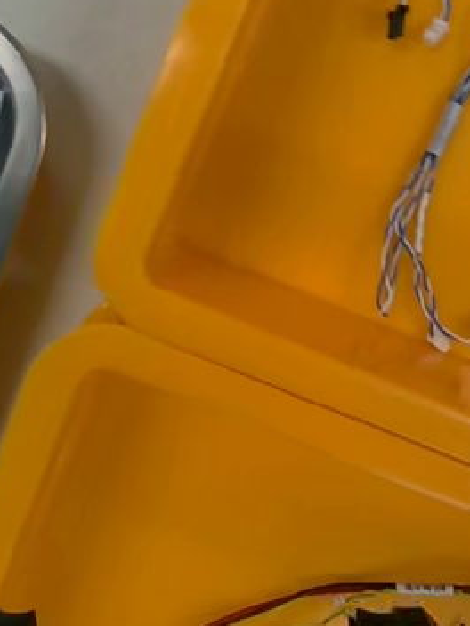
What distance separates point x=210, y=553 from the camera in mm? Use a full sentence.
Point x=210, y=553 sits 307 mm from the camera.

Find the distance between point x=73, y=349 and the camera. (Unit: mm) Use a full sentence.
The picture puts point x=73, y=349 at a depth of 216 mm.

Please tell me the depth of point x=36, y=272 as seen from the camera. (Unit: mm) Use a full sentence.
From the lens, point x=36, y=272 is about 280 mm away.

the depth at point x=381, y=262 in mm? Use a full sentence.
Point x=381, y=262 has a depth from the camera of 276 mm.

